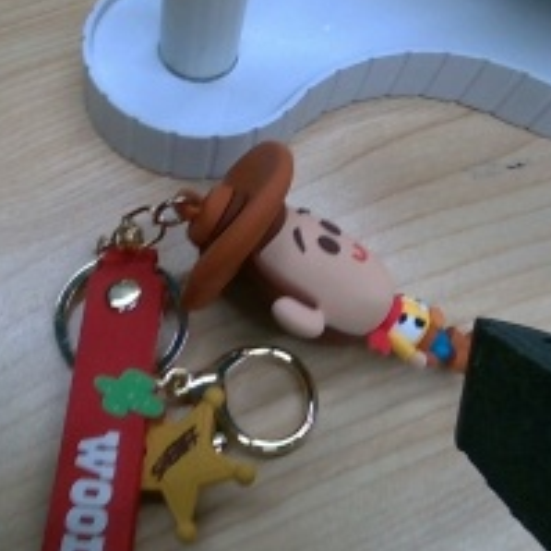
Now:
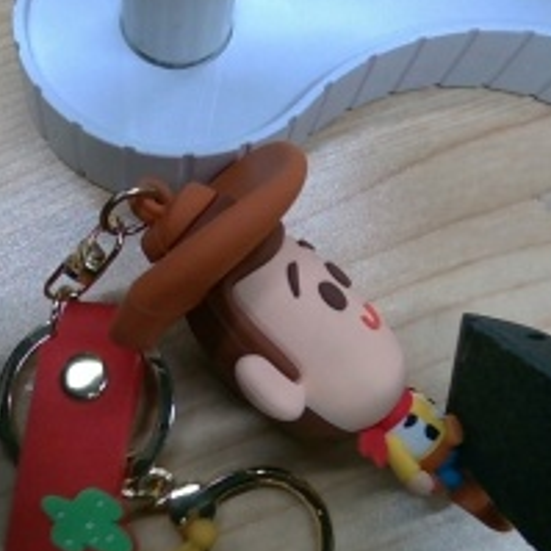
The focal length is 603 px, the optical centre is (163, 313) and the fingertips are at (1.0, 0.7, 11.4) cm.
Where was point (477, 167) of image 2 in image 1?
[420, 150]
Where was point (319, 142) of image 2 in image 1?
[304, 136]
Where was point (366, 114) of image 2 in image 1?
[337, 116]
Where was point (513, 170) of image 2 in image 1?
[446, 152]
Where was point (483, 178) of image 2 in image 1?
[425, 158]
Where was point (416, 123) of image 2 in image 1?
[373, 121]
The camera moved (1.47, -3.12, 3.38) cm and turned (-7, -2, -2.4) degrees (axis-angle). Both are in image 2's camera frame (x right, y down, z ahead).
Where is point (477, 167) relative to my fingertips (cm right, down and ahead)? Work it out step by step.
Match in image 1: (420, 150)
Lens distortion: small
Corrected for the turn = (420, 150) rotated by (7, 2, 2.4) degrees = (465, 77)
Parallax in y = 77 − 167 = -90 px
Pixels from centre = 77 − 313 = -236 px
Depth = (focal length × move down − pixels from centre × move ahead) / parallax = (603 × (-3.12) − (-236) × 3.38) / (-90) = (-1881.36 − (-797.68)) / (-90) = -1083.68 / (-90) = 12.0 cm
Right of the camera = (x − centre x) × depth / focal length = (477 − 163) × 12.0 / 603 = 6.2 cm
Down from the camera = (y − centre y) × depth / focal length = (167 − 313) × 12.0 / 603 = -2.9 cm
From the fingertips = (right, down, depth) − fingertips = (6.2, -2.9, 12.0) − (1.0, 0.7, 11.4) = (5.2, -3.6, 0.6) cm
Between the fingers? no
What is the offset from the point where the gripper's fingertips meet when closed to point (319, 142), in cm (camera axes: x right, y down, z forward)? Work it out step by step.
Match in image 1: (304, 136)
Lens distortion: small
Corrected for the turn = (304, 136) rotated by (7, 2, 2.4) degrees = (343, 57)
Parallax in y = 57 − 142 = -85 px
Pixels from centre = 57 − 313 = -256 px
Depth = (focal length × move down − pixels from centre × move ahead) / parallax = (603 × (-3.12) − (-256) × 3.38) / (-85) = (-1881.36 − (-865.28)) / (-85) = -1016.08 / (-85) = 12.0 cm
Right of the camera = (x − centre x) × depth / focal length = (319 − 163) × 12.0 / 603 = 3.1 cm
Down from the camera = (y − centre y) × depth / focal length = (142 − 313) × 12.0 / 603 = -3.4 cm
From the fingertips = (right, down, depth) − fingertips = (3.1, -3.4, 12.0) − (1.0, 0.7, 11.4) = (2.1, -4.1, 0.6) cm
Between the fingers? no
